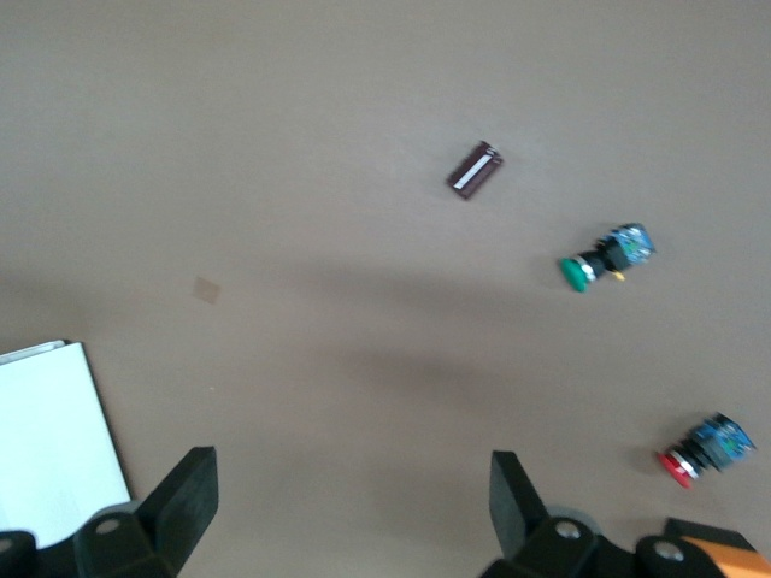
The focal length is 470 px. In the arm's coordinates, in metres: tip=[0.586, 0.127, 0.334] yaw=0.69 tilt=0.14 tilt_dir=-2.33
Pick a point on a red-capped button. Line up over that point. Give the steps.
Red-capped button: at (705, 446)
Going straight down, the gripper lands at: (419, 305)
Error right in the image ≈ 0.283 m
Error up in the image ≈ -0.133 m
Image right, in the arm's axes = (cos(yaw), sin(yaw)) = (cos(0.69), sin(0.69)) = (0.771, 0.637)
Image up, in the arm's axes = (-sin(yaw), cos(yaw)) = (-0.637, 0.771)
Move = error right · image right + error up · image up = 0.283 · (0.771, 0.637) + (-0.133) · (-0.637, 0.771) = (0.303, 0.078) m
New position = tip + move = (0.586, 0.127) + (0.303, 0.078) = (0.889, 0.205) m
Distance to move = √(0.303² + 0.078²) = 0.313 m
Lined up to begin with (within 0.02 m)? 0.313 ≥ 0.02, so no
